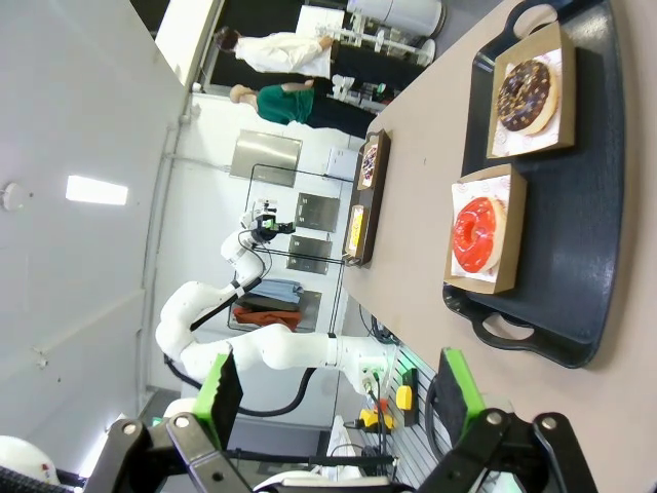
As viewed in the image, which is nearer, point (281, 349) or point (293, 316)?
point (281, 349)

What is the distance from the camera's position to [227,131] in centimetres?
414.7

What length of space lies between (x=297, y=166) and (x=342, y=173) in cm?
53.6

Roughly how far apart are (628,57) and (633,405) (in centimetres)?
29.9

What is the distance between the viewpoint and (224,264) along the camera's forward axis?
13.976ft

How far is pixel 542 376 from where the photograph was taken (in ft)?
1.027

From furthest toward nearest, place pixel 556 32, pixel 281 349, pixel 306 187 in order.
pixel 306 187, pixel 281 349, pixel 556 32

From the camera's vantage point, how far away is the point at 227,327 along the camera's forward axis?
13.983 feet

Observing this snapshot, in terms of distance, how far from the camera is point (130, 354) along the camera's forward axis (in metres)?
3.607

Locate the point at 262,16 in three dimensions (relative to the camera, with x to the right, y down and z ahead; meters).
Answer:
(-0.882, -2.951, 3.919)

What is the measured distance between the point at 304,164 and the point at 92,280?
2.651 m

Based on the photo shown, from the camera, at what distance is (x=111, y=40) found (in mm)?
2073

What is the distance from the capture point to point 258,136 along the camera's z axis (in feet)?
13.752

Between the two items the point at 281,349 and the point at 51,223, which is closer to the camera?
the point at 281,349

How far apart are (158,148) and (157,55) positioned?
41.02 inches

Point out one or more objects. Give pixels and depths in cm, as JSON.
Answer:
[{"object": "chocolate donut", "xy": [526, 95], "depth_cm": 33.9}, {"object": "red donut", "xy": [477, 232], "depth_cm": 40.5}]

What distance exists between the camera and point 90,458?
8.247 ft

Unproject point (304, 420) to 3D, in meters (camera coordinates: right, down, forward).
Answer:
(-0.365, 2.083, 4.372)
